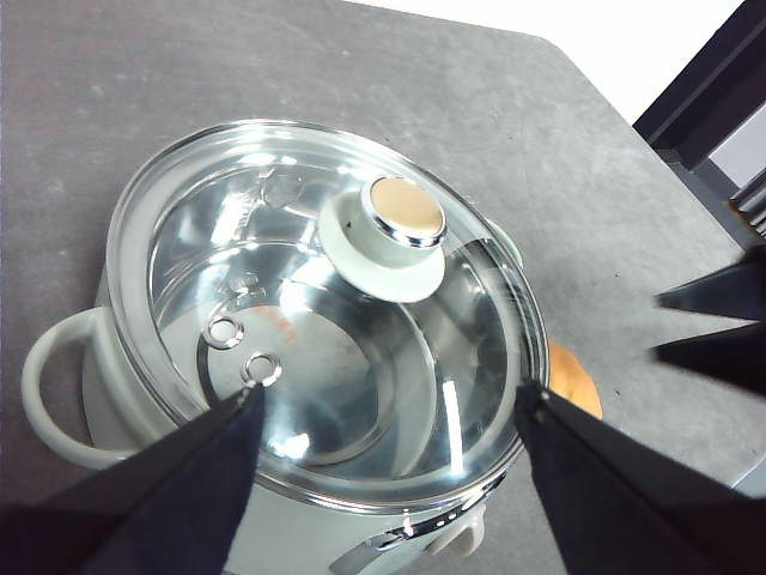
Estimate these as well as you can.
How much further along its pointing direction must the tool tip go to reach the level of the lid at pixel (322, 310) in inches? Roughly is fine. Tell me briefly.
=> 11 in from the fingertips.
Check whether the lid at pixel (322, 310) lies right of the TCP. Return a boolean.
=> false
